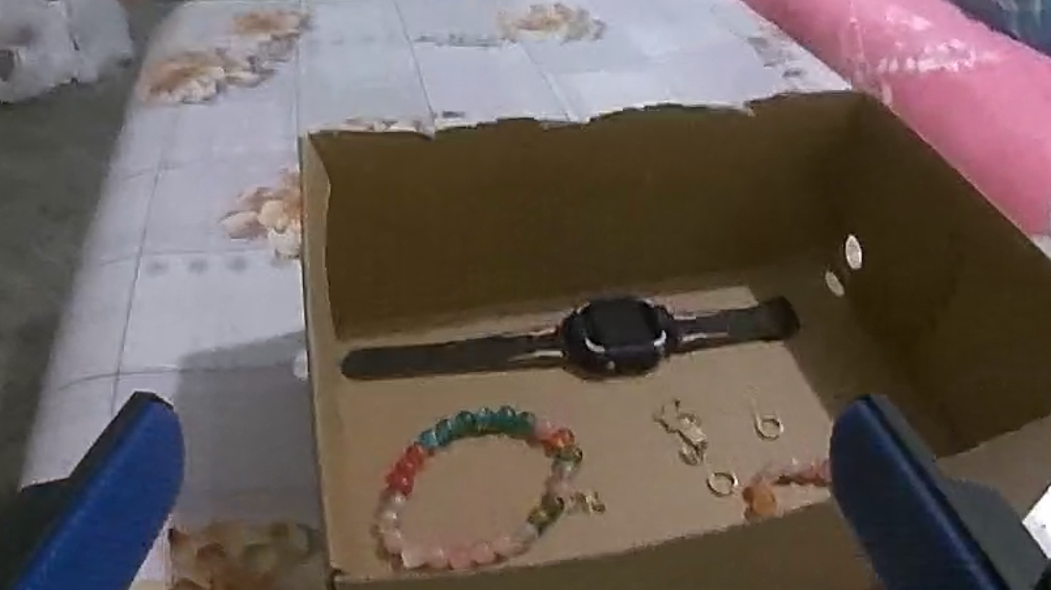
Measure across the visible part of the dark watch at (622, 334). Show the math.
Physical size ≈ 23.5 cm
Endpoints: (346, 353), (798, 323)
Size in pixels = √((798 - 346)² + (353 - 323)²) = 453 px
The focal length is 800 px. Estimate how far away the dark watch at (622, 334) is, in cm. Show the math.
Depth = focal length × physical size / size in pixels = 800 × 23.5 / 453 = 41.5 cm
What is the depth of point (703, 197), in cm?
41.2
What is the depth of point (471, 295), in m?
0.409
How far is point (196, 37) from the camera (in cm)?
70.7
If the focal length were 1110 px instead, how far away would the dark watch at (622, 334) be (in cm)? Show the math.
Depth = focal length × physical size / size in pixels = 1110 × 23.5 / 453 = 57.6 cm
